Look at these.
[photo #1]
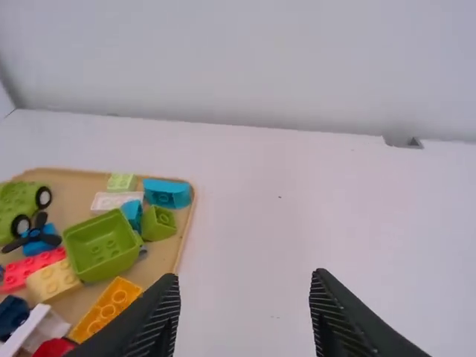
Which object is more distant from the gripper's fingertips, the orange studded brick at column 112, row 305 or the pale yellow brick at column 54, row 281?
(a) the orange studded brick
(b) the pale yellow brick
(b)

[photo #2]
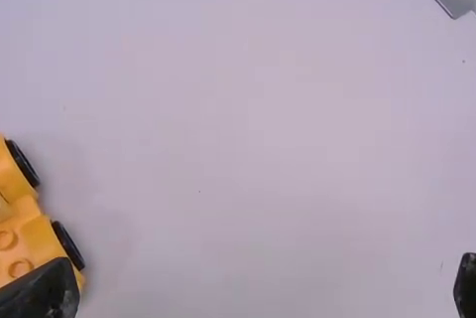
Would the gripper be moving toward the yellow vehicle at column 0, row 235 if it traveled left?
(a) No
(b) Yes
(b)

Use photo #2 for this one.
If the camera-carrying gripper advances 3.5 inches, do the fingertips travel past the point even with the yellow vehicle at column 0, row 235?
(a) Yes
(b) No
(a)

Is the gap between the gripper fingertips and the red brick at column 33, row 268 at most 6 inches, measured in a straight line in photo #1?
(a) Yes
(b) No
(b)

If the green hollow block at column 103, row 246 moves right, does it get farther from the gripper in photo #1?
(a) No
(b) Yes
(a)

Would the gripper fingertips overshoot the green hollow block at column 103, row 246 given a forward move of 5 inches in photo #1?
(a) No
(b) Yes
(a)

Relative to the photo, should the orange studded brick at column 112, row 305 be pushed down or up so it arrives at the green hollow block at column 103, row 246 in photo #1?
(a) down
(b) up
(b)

